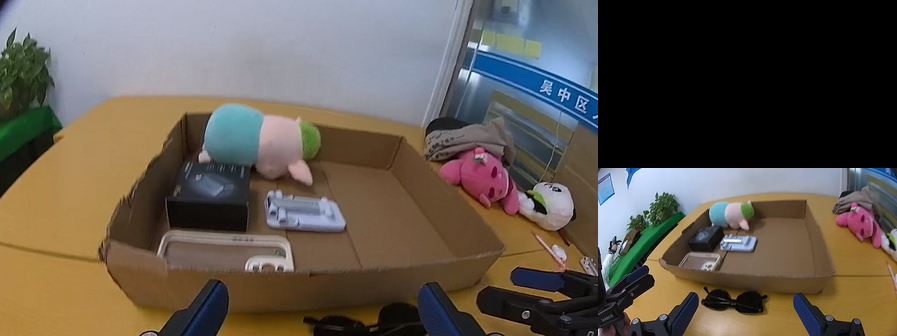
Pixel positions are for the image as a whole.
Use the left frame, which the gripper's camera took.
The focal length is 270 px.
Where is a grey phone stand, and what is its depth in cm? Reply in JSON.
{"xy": [306, 210], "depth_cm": 36.2}
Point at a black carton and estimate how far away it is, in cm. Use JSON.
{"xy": [211, 195], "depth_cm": 29.4}
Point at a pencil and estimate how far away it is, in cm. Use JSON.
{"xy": [547, 246], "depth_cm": 47.2}
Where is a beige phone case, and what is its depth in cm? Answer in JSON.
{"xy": [229, 250], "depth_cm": 29.2}
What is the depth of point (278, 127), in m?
0.398
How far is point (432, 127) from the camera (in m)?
0.920
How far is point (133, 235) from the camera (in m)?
0.219
